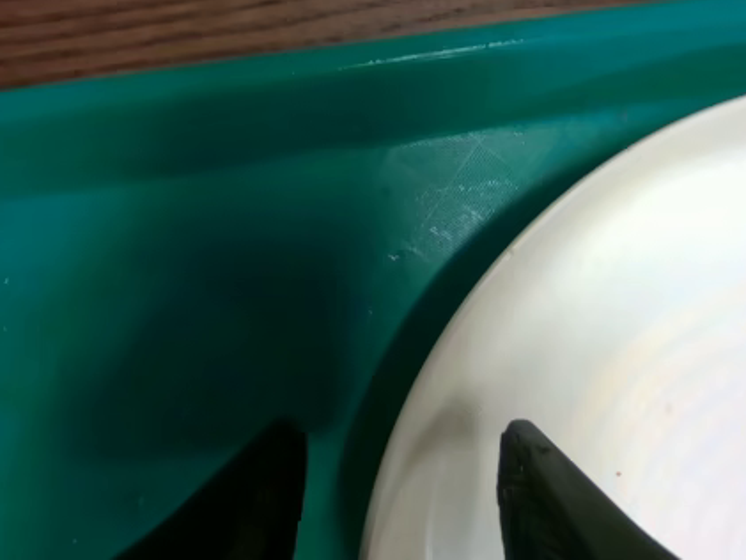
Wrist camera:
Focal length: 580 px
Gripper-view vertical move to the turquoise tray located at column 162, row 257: up
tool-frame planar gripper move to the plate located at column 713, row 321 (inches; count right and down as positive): (2.6, -0.2)
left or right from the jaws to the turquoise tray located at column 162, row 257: left
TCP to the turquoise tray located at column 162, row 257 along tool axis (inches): 1.2
